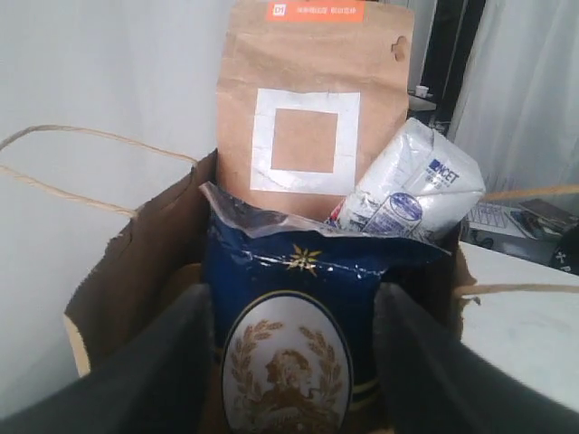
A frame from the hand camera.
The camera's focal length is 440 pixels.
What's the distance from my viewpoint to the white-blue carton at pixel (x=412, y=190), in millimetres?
201
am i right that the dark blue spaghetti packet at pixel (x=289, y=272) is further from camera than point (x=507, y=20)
nope
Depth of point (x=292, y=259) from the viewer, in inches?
6.6
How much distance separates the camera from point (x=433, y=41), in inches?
104.3
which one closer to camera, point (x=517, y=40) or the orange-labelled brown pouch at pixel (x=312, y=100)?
orange-labelled brown pouch at pixel (x=312, y=100)
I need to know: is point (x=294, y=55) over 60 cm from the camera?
nope
